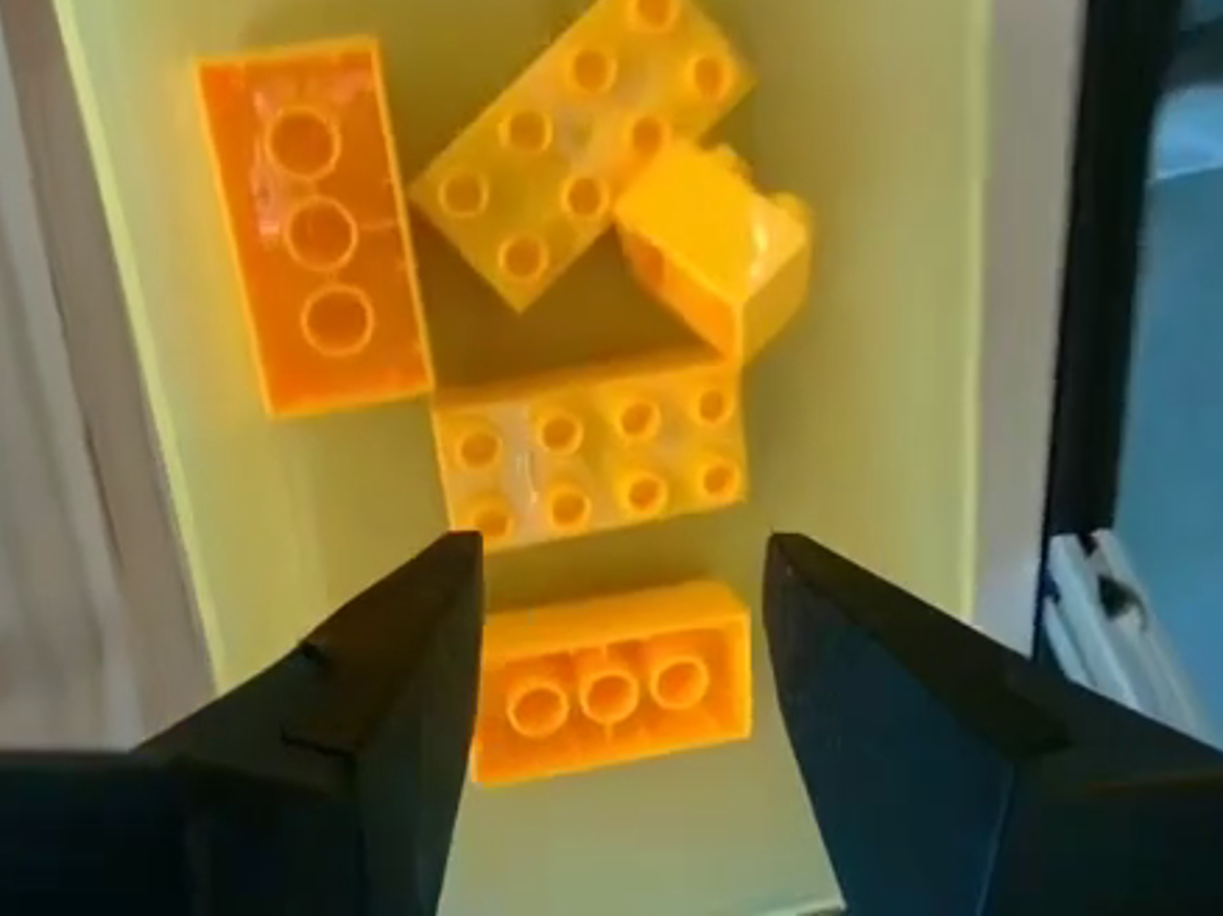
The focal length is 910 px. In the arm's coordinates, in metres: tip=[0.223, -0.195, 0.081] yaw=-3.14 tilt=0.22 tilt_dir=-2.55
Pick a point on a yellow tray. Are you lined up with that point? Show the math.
Yellow tray: at (149, 330)
Going straight down, the gripper lands at: (541, 437)
Offset right in the picture ≈ -0.079 m
Offset up in the picture ≈ 0.019 m
Picture right, in the arm's axes = (cos(yaw), sin(yaw)) = (cos(-3.14), sin(-3.14)) = (-1.000, -0.002)
Picture up, in the arm's axes = (-sin(yaw), cos(yaw)) = (0.002, -1.000)
Move = offset right × picture right + offset up × picture up = -0.079 × (-1.000, -0.002) + 0.019 × (0.002, -1.000) = (0.079, -0.019) m
Target = tip + move = (0.223, -0.195) + (0.079, -0.019) = (0.302, -0.214) m
Distance to move = √(0.079² + (-0.019)²) = 0.081 m
Lined up (within 0.02 m)? 0.081 ≥ 0.02, so no
